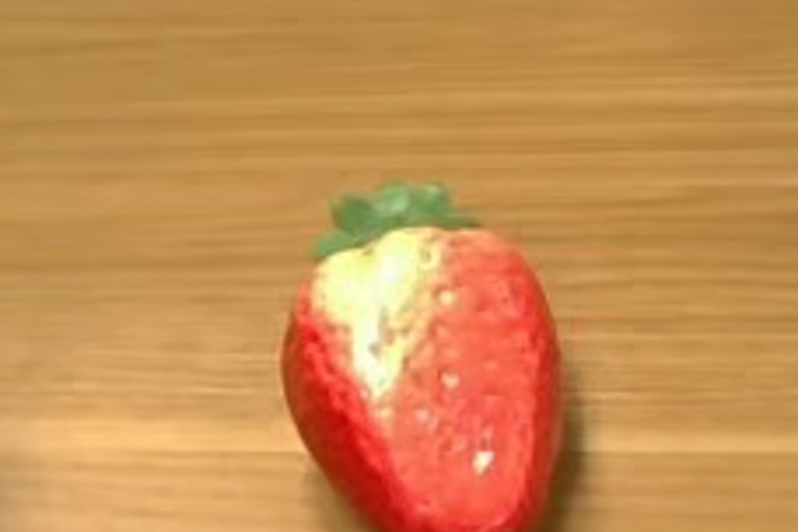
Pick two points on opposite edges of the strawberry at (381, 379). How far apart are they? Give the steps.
Real span ≈ 5.7 cm
Opposite edges: (286, 385), (558, 370)
Apparent span = √((558 - 286)² + (385 - 370)²) = 272 px
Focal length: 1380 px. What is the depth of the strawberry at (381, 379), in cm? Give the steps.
Distance = focal length × real span / apparent span = 1380 × 5.7 / 272 = 28.9 cm
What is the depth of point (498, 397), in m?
0.277
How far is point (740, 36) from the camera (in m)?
0.478
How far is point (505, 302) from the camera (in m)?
0.289
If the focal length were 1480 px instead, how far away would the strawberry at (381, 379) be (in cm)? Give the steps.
Distance = focal length × real span / apparent span = 1480 × 5.7 / 272 = 31.0 cm
